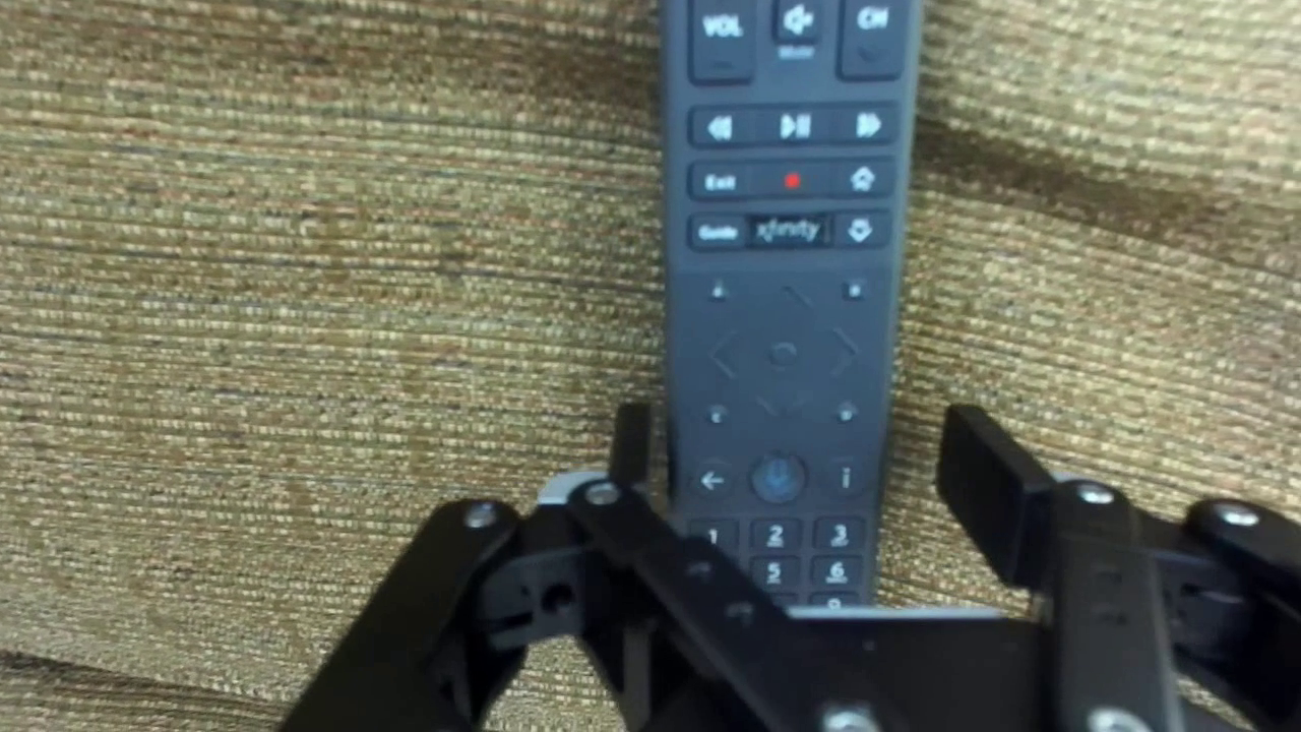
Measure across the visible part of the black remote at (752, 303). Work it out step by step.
True span ≈ 4.2 cm
Opposite edges: (667, 303), (896, 303)
Apparent span = 896 - 667 = 229 px
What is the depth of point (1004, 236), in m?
0.152
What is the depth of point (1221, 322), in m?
0.155
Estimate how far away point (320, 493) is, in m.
0.180
